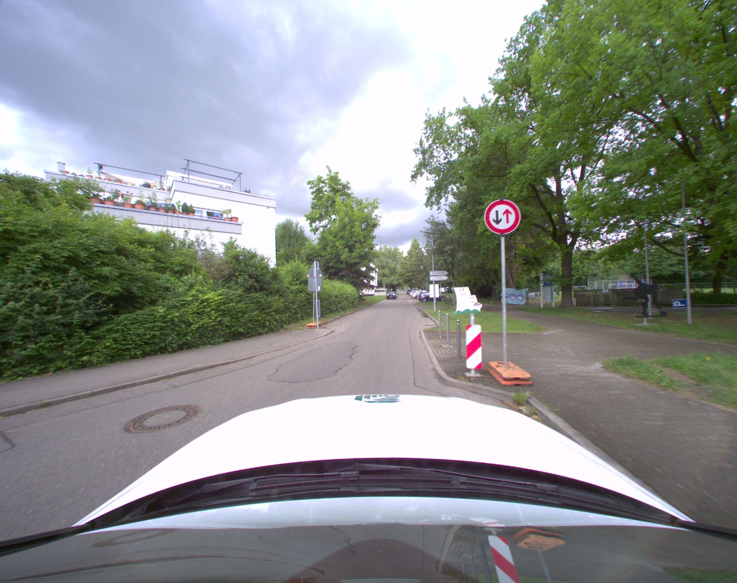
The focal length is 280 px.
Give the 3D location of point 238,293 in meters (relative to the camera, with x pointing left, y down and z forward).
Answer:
(4.59, 0.12, 9.38)

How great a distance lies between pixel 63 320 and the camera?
546 cm

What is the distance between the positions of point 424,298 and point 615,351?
3365 cm

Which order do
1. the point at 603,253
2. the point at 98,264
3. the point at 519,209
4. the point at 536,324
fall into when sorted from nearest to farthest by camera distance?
the point at 519,209 < the point at 98,264 < the point at 536,324 < the point at 603,253

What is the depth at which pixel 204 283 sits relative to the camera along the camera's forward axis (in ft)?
28.6

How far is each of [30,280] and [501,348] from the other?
10.2m

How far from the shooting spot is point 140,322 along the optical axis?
671 cm

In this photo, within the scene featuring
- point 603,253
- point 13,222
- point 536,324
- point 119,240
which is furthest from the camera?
point 603,253

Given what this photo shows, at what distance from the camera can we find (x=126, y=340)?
6406mm

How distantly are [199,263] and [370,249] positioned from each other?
21.3 meters

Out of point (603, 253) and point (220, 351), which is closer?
point (220, 351)

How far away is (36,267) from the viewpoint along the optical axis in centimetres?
510

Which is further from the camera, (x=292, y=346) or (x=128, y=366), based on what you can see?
(x=292, y=346)

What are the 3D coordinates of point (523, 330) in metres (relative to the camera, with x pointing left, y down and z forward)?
(-5.99, 1.59, 11.01)

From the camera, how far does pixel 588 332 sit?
1087 cm

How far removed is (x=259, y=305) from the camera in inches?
401

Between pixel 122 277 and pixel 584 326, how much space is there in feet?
54.5

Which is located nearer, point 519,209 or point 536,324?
point 519,209

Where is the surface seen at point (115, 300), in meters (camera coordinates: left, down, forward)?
(6.46, 0.26, 6.90)

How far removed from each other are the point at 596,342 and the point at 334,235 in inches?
883

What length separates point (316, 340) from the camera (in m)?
9.39

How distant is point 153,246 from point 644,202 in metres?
17.0

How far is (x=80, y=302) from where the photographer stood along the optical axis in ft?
18.5
